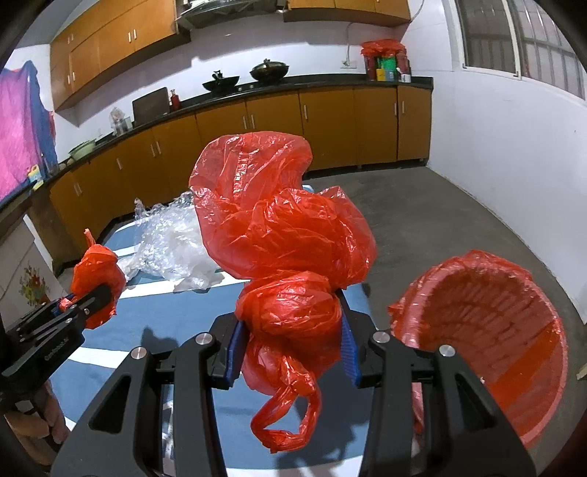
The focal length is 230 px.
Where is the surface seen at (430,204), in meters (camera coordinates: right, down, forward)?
(0.897, -0.226, 1.275)

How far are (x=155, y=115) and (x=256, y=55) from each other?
1087 millimetres

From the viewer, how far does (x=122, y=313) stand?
0.857 ft

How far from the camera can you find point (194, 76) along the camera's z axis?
151.6 centimetres

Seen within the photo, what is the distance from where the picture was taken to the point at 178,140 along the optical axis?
1399 millimetres

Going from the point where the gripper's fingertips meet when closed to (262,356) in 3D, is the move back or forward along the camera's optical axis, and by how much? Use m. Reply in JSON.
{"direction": "back", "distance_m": 0.038}

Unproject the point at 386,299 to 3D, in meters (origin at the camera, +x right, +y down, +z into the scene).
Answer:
(0.361, 0.234, 0.800)

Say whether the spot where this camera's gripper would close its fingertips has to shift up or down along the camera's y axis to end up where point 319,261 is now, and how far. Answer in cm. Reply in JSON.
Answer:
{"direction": "up", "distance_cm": 2.7}

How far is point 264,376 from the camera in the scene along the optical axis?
9.5 centimetres

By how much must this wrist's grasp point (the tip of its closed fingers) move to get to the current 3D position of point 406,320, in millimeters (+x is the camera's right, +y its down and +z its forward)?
(120, 50, 81)

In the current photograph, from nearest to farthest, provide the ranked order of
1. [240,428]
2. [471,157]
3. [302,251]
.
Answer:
1. [302,251]
2. [240,428]
3. [471,157]

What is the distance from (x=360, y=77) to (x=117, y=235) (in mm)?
2266

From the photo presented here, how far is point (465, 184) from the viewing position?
1.328m

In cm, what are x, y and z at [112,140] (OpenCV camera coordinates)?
(-146.3, -79.9, 125.7)

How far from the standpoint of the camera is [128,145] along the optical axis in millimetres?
1321

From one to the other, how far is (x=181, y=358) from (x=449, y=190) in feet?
6.060

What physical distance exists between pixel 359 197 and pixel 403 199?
0.301 metres

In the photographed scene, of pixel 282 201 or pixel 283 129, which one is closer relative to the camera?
pixel 282 201

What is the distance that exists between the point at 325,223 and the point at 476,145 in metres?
1.744

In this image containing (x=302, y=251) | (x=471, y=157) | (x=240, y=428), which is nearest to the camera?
(x=302, y=251)

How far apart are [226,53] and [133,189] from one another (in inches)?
57.44

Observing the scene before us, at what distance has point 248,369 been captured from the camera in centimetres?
9.9

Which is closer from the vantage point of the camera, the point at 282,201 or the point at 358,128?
the point at 282,201

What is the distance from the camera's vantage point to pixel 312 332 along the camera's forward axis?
85mm

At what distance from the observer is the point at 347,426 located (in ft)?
0.449

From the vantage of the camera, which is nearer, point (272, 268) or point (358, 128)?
point (272, 268)

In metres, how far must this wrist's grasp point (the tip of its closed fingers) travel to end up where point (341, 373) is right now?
0.110
